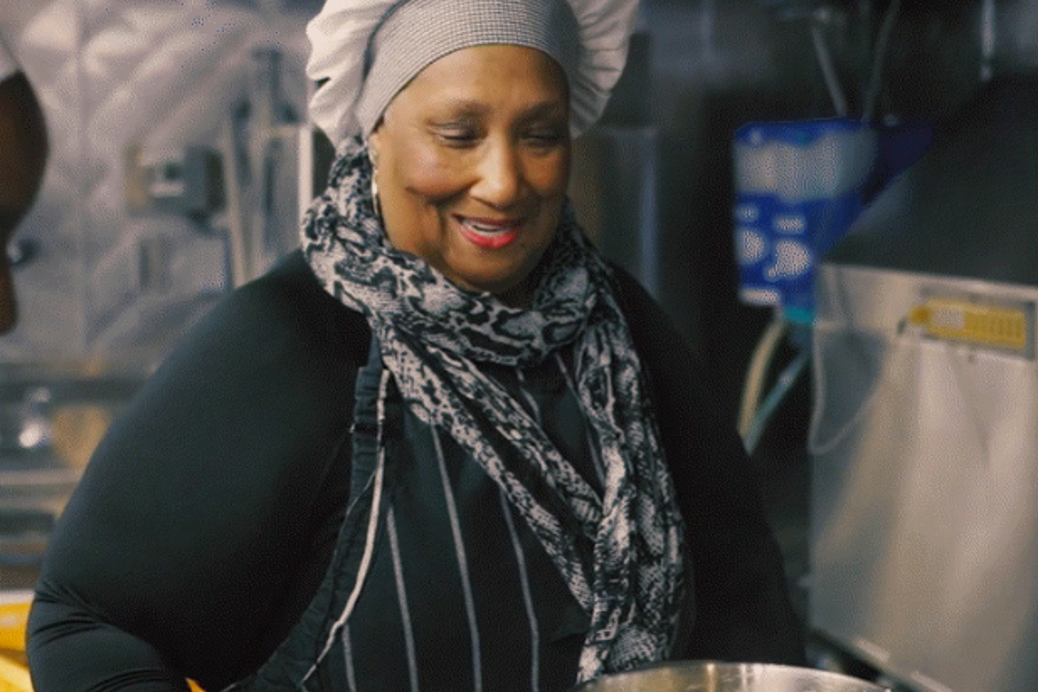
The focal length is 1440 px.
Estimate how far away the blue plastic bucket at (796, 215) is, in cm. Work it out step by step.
Opposite edges: (805, 121), (805, 309)
Actual size ≈ 27.7 cm
Apparent size = 309 − 121 = 188 px
Distance = focal length × actual size ÷ apparent size = 1440 × 27.7 ÷ 188 = 212.2 cm
